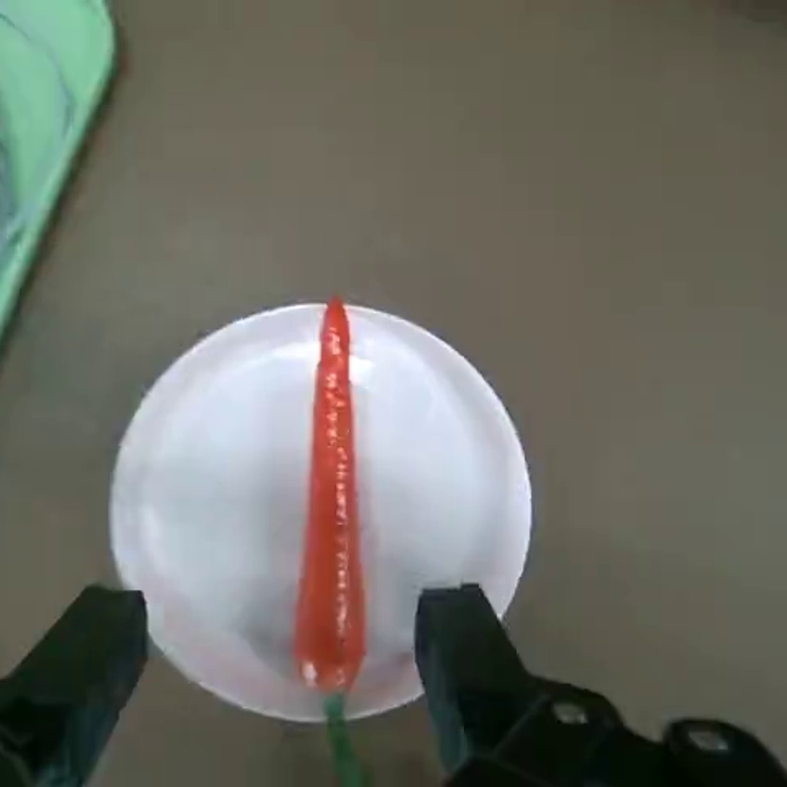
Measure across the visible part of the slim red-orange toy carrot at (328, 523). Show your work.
Physical size ≈ 20.2 cm
Opposite edges: (326, 305), (330, 740)
Size in the image = √((330 − 326)² + (740 − 305)²) = 435 px
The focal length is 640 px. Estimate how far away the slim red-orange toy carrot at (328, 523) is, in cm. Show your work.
Depth = focal length × physical size ÷ size in the image = 640 × 20.2 ÷ 435 = 29.7 cm
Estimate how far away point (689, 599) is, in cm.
30.1
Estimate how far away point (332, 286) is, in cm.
29.6
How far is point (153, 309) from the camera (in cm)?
29.4
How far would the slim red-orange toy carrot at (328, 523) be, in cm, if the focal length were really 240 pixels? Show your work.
Depth = focal length × physical size ÷ size in the image = 240 × 20.2 ÷ 435 = 11.1 cm
